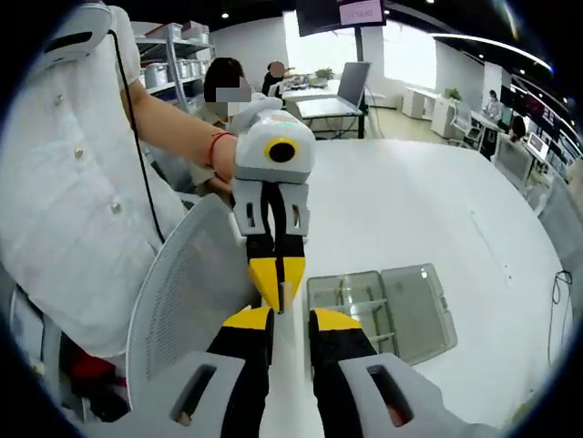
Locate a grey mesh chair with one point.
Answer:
(183, 302)

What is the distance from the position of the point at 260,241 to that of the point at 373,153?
633mm

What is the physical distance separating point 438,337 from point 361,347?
26.5 cm

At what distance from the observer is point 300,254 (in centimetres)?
16.8

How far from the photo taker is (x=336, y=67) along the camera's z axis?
10.655 feet

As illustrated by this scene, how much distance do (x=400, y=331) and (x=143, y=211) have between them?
39.4cm

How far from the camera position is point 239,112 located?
15.2 centimetres

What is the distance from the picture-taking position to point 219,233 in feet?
1.011

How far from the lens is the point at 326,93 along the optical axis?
1801 millimetres

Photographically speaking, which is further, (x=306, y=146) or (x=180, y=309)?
(x=180, y=309)

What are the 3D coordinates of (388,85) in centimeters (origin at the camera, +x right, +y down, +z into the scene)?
(233.5, -335.3, 336.1)

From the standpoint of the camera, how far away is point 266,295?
145 millimetres

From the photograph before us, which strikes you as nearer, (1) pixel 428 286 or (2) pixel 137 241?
(2) pixel 137 241

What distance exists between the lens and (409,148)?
659 mm

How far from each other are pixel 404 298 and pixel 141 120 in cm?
53.7

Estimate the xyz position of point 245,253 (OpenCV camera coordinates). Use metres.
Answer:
(-0.086, 0.054, 0.346)

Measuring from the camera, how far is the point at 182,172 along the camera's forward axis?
0.958 metres

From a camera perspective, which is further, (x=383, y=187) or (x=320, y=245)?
(x=383, y=187)
